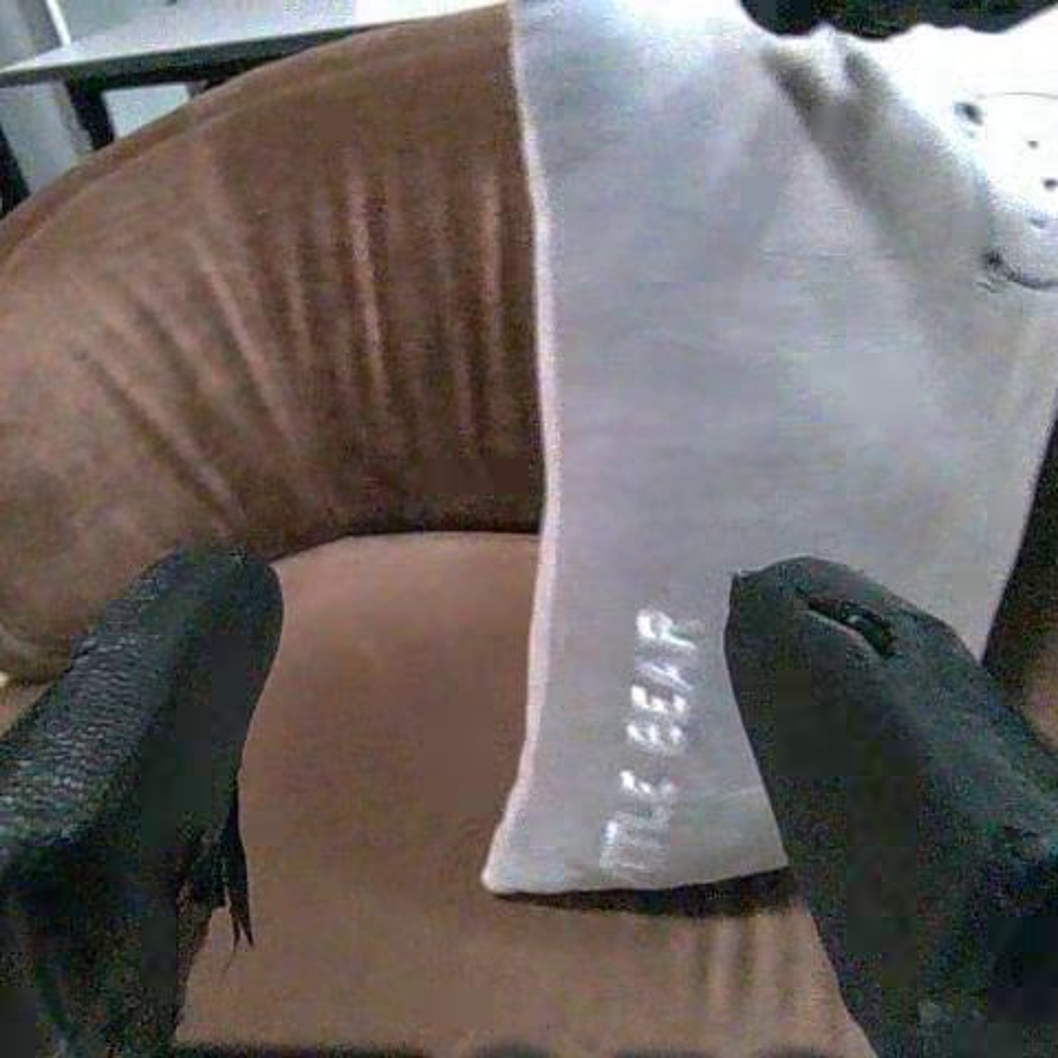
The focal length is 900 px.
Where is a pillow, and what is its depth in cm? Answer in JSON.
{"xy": [812, 243], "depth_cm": 31.2}
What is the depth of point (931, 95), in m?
0.302
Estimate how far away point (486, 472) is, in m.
0.688
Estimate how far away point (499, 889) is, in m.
0.444
